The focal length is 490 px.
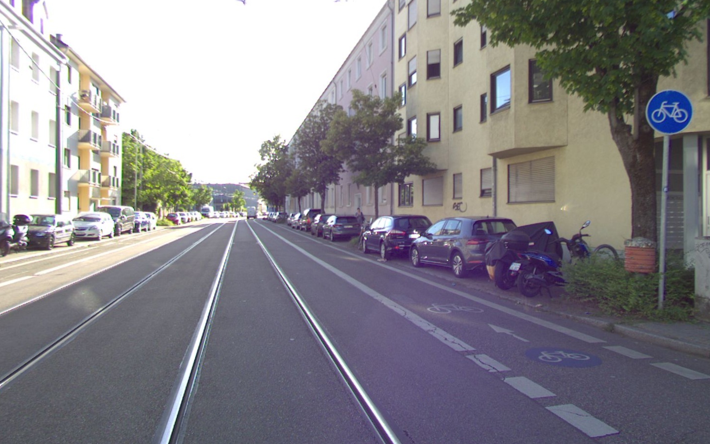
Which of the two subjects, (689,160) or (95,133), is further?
(95,133)

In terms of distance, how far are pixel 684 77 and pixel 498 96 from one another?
721 centimetres

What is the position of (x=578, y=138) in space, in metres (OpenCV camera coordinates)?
(5.90, -2.15, 12.99)

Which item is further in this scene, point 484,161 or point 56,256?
point 56,256

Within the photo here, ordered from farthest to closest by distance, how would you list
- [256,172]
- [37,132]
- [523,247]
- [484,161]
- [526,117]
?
1. [256,172]
2. [37,132]
3. [484,161]
4. [526,117]
5. [523,247]

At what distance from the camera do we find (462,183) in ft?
64.7

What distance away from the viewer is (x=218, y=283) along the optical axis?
10.9 meters

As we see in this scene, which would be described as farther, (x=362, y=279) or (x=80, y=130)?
(x=80, y=130)

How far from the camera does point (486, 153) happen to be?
15.7m

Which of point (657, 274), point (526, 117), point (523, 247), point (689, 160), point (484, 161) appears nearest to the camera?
point (657, 274)

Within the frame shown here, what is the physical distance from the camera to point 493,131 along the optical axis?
50.3 feet

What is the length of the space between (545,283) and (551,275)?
0.29m

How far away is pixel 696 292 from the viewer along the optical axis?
6.79 meters

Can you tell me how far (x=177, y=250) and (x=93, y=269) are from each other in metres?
7.62

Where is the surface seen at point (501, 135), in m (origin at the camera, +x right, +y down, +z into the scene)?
(4.42, -2.55, 14.81)

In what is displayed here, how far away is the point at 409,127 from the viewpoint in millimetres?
23211

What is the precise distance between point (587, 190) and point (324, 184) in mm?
23812

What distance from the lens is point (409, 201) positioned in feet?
86.2

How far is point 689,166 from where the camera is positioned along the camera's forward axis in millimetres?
11393

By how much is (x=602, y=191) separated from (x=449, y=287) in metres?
4.78

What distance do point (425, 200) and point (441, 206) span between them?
2108mm

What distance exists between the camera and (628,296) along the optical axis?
7013mm

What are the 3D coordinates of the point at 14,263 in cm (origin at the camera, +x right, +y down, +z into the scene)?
(-1117, 131, 1610)
